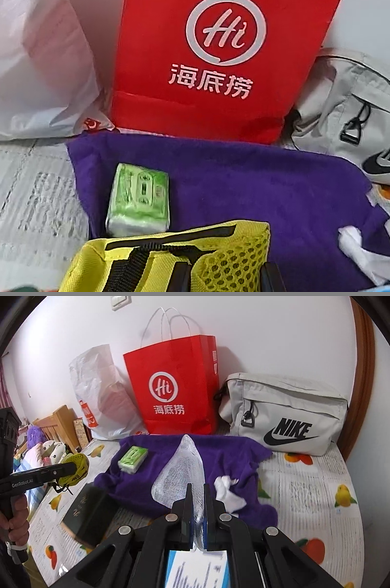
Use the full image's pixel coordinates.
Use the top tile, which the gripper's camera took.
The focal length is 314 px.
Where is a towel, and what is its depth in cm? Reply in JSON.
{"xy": [255, 185], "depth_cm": 38.1}
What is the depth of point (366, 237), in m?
0.356
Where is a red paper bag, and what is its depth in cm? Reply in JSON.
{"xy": [225, 32], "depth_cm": 30.6}
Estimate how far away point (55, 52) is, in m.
0.254
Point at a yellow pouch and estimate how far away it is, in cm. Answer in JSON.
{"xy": [158, 273], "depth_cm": 11.5}
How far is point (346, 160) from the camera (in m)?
0.425
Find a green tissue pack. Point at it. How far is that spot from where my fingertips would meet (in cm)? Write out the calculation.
Where the fingertips would meet: pixel (223, 273), depth ≈ 13.1 cm
Green tissue pack: pixel (141, 205), depth ≈ 27.3 cm
Forward = object depth - fingertip depth = 27.3 - 13.1 = 14.2 cm
Right of the fingertips ≈ -7.4 cm
Down from the fingertips ≈ -2.2 cm
Total distance = sqrt(forward^2 + right^2 + down^2) = sqrt(14.2^2 + (-7.4)^2 + (-2.2)^2) = 16.2 cm
